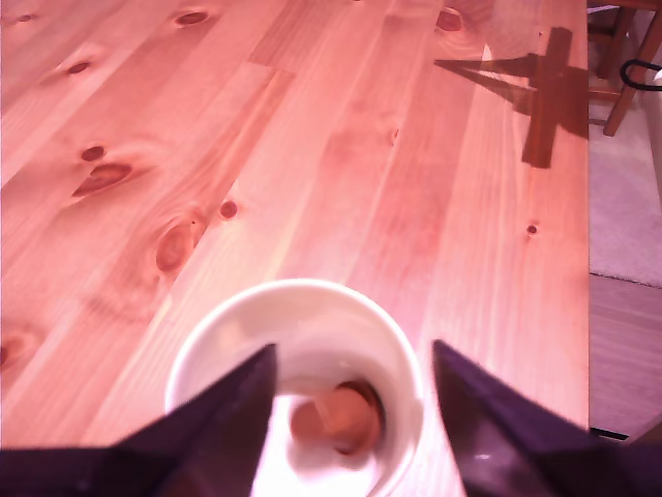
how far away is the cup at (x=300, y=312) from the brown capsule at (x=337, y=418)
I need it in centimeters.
It comes to 5.2 centimeters.
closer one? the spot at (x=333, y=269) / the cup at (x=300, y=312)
The cup at (x=300, y=312), by the look of it.
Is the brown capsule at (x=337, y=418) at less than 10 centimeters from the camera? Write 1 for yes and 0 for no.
0
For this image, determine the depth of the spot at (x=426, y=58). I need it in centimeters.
Roughly 39.5 centimeters from the viewpoint.
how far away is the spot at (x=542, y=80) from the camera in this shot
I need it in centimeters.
Roughly 38.2 centimeters from the viewpoint.
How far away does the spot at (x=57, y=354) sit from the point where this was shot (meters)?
I'd estimate 0.240 meters.
